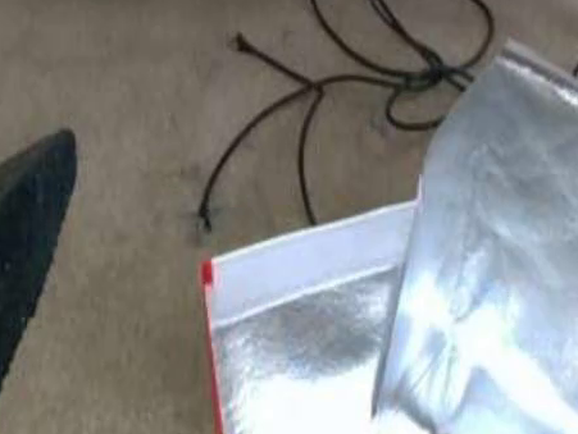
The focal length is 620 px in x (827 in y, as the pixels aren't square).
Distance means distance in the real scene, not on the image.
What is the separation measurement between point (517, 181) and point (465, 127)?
4.2 centimetres

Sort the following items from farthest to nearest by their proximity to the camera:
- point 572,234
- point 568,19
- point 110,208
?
1. point 568,19
2. point 110,208
3. point 572,234

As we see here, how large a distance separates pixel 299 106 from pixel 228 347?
53.2 cm

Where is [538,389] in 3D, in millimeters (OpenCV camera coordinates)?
(147, 75, 377)

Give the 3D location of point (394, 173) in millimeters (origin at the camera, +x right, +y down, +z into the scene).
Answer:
(120, -38, 709)

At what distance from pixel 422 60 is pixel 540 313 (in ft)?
1.687

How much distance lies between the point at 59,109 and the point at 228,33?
0.245 m

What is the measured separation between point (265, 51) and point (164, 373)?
399mm

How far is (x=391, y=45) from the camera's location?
2.788 ft

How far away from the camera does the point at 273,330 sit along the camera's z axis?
0.901ft

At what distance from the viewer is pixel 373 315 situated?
0.293 meters

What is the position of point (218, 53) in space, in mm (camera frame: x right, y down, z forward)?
(-97, -172, 852)

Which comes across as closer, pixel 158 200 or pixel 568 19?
pixel 158 200

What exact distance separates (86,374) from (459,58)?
554 mm

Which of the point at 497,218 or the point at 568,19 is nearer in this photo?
the point at 497,218

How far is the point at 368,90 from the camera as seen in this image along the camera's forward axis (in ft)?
2.601

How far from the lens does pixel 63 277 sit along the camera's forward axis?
0.642 metres

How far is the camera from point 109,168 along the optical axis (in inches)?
28.75

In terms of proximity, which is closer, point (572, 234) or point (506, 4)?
point (572, 234)

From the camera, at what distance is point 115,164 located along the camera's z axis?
73.3 cm

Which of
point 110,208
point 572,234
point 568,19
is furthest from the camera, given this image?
point 568,19

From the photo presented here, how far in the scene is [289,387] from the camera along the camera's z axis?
0.309 m

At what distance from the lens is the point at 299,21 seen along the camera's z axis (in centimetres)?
88.9
